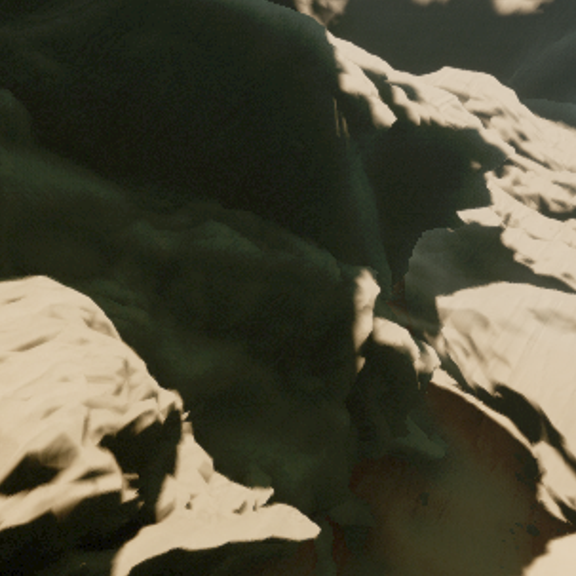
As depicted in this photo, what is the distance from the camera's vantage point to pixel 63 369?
1278 centimetres

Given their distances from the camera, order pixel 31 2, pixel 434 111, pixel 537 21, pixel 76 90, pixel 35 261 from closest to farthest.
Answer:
pixel 35 261 → pixel 31 2 → pixel 76 90 → pixel 434 111 → pixel 537 21

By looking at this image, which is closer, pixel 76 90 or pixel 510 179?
pixel 76 90

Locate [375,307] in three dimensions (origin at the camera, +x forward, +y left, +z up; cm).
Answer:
(2931, -430, -81)

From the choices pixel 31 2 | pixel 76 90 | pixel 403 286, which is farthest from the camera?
pixel 403 286

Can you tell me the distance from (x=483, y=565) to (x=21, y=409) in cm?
2963

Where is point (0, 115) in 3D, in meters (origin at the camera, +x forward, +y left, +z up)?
(20.34, 9.45, 5.81)

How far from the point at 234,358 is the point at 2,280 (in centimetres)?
845

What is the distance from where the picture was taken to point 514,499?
38.8 metres

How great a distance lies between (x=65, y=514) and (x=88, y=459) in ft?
3.22

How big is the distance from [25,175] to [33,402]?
9993 millimetres

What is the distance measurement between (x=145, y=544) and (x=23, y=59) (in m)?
18.2

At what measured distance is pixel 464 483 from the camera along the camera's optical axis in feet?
125

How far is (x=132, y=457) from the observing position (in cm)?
1422

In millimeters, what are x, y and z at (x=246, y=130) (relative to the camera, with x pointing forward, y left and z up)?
(28317, 1903, 7523)

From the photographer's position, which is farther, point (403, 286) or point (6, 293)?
point (403, 286)

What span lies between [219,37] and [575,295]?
36.4 meters

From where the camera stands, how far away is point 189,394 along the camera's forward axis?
1776 centimetres

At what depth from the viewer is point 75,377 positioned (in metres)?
12.9

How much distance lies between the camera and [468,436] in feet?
140

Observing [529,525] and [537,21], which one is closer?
[529,525]

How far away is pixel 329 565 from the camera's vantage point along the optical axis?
89.0 ft

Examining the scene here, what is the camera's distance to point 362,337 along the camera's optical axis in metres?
25.8
